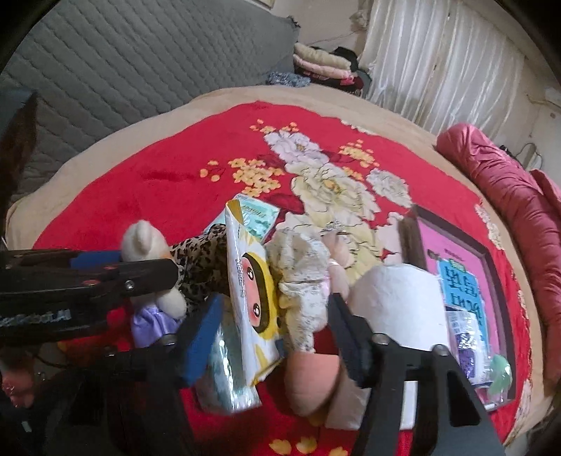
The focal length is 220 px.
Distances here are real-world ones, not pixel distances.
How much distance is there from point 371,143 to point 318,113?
0.239 metres

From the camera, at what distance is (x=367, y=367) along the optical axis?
62mm

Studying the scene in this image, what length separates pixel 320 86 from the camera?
1338 millimetres

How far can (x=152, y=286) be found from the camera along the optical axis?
0.104 meters

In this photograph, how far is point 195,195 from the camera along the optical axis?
10.24 inches

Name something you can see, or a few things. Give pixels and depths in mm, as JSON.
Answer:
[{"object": "wipes pack", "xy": [249, 295], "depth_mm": 126}]

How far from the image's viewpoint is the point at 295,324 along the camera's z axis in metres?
0.143

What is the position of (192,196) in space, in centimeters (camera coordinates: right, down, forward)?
(-10.8, -5.5, 25.8)

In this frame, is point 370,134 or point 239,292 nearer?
point 239,292

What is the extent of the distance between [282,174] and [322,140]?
8.33 inches

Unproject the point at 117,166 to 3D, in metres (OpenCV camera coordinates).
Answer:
(-0.262, -0.121, 0.269)

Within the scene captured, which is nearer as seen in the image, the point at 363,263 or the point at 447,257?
the point at 363,263

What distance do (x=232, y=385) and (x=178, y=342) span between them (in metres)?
0.052

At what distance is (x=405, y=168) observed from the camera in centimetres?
46.1

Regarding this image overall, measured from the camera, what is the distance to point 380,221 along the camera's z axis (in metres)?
0.293

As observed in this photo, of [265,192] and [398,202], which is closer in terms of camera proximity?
[265,192]

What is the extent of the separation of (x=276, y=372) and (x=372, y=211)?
266 millimetres

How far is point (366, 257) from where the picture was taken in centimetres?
23.7
